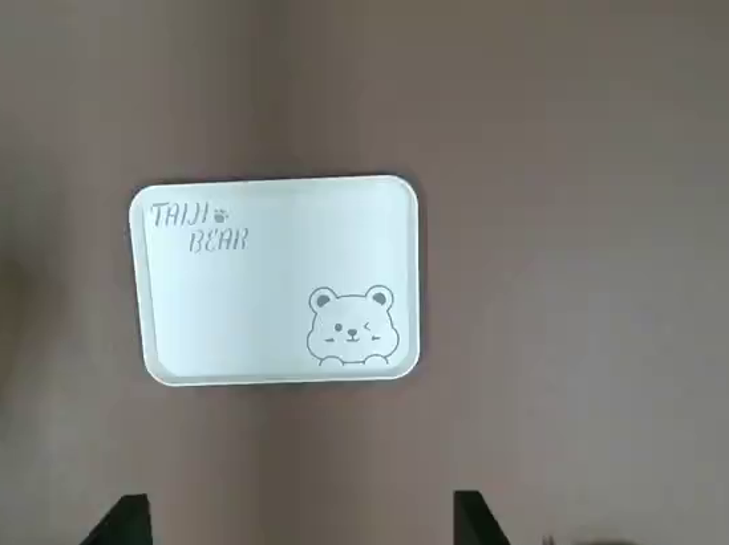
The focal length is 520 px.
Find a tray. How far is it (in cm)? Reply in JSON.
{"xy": [272, 280], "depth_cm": 56.4}
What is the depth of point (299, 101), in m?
0.533
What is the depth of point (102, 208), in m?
0.556
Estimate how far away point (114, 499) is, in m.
0.613
